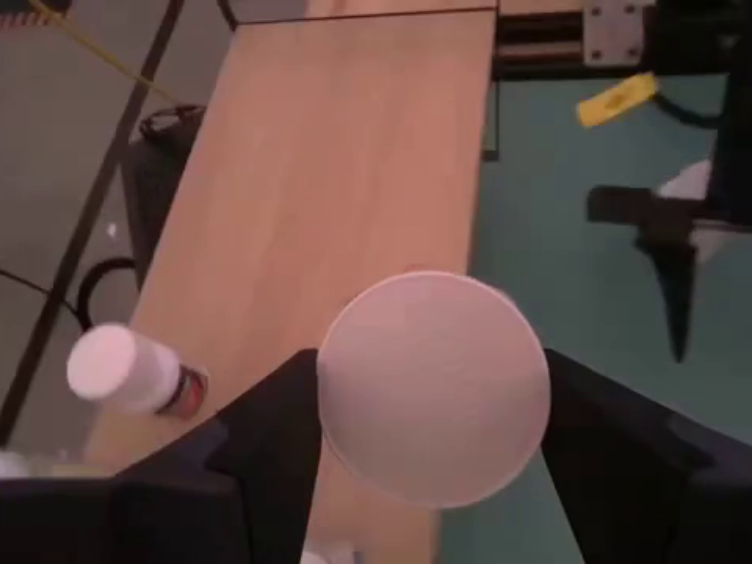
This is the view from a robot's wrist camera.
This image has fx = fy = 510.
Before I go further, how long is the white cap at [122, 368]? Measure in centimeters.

4.7

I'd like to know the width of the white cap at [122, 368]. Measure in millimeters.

32

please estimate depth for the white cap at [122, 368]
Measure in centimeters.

21.6

